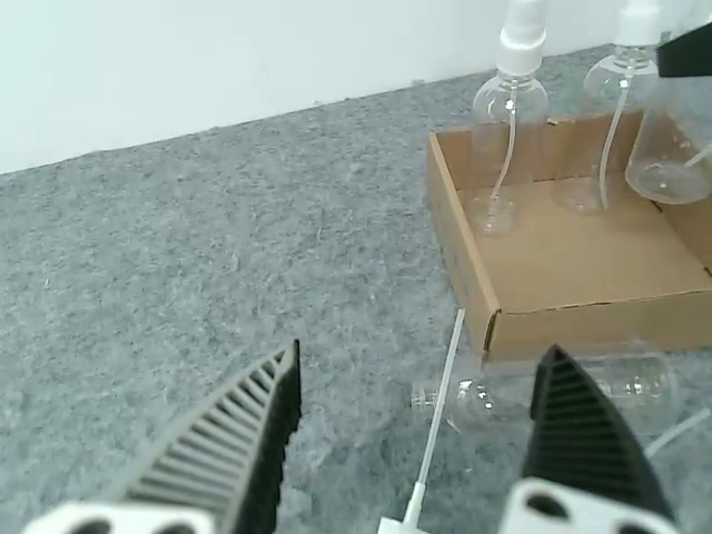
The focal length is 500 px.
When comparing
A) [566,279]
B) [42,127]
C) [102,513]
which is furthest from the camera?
[42,127]

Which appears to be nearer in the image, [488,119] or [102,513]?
[102,513]

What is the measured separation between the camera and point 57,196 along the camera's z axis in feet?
1.46

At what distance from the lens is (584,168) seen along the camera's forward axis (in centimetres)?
36.8

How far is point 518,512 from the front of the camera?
71 mm

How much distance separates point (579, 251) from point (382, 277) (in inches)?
5.47

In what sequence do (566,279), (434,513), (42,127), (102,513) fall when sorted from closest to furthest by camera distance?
(102,513) → (434,513) → (566,279) → (42,127)

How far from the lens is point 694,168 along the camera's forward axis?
0.30 metres

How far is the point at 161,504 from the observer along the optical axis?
0.251 ft

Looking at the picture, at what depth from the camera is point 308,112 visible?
50.5cm

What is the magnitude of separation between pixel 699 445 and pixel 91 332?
35.7cm

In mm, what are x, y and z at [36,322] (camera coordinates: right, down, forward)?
(-219, 35, 346)

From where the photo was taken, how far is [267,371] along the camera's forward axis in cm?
11.2

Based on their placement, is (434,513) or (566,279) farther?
(566,279)

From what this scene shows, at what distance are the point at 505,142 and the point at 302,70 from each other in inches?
10.46

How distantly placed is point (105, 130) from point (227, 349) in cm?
30.9

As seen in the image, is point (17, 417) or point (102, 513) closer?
point (102, 513)

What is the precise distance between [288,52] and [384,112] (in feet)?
0.36

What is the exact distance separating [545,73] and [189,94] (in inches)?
14.65

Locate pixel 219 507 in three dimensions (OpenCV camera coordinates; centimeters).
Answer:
(-2.1, 3.6, 7.7)

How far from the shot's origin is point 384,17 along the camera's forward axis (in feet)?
1.60

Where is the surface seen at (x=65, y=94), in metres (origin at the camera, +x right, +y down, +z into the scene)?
(-0.268, -0.164, 0.465)

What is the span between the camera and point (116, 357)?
31.9 cm
